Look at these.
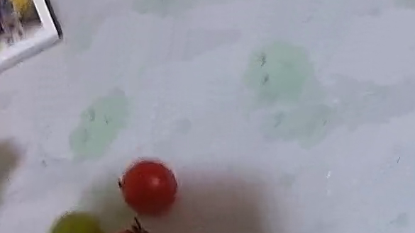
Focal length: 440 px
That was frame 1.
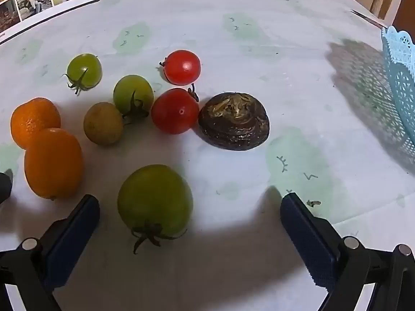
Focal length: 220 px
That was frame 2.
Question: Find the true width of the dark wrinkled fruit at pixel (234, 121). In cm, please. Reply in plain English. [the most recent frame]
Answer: Approximately 4 centimetres.

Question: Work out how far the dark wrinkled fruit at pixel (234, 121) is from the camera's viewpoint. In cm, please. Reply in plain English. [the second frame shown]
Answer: It's roughly 12 centimetres from the lens.

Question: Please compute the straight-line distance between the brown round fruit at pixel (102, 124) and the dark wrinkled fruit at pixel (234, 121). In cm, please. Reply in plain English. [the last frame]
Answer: Around 7 centimetres, point to point.

